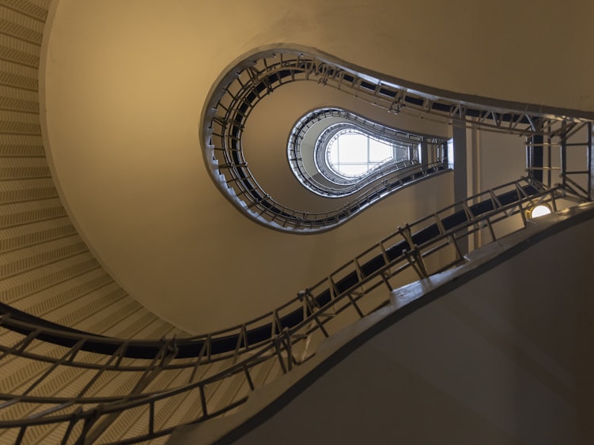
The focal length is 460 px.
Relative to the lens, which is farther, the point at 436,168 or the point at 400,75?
the point at 436,168

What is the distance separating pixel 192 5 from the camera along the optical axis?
4.29m

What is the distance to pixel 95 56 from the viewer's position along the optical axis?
180 inches

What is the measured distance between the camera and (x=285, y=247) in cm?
621

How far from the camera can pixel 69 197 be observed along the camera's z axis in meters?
4.98

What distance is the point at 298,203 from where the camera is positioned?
9.33 m

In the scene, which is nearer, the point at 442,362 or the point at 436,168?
the point at 442,362

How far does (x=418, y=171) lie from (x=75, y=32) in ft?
19.1

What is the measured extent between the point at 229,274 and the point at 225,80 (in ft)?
8.28

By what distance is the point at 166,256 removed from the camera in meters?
5.59

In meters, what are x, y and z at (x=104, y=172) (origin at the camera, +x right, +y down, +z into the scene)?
(-2.09, -0.54, 5.02)

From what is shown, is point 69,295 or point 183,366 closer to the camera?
point 183,366

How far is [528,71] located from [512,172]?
13.0 ft

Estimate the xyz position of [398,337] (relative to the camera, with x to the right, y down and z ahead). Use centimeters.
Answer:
(54, 61, 240)

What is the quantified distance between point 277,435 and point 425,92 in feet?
8.47

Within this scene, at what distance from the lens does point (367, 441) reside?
230 cm

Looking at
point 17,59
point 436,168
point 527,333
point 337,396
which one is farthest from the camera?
point 436,168

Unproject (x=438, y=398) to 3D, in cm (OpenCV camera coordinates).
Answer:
(77, 96, 245)

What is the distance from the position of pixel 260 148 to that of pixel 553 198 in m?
6.22

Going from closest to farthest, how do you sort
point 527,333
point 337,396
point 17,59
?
point 337,396 < point 527,333 < point 17,59

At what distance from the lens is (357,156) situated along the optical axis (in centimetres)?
1369

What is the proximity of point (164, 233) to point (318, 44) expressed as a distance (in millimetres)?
2926

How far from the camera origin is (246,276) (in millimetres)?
6033
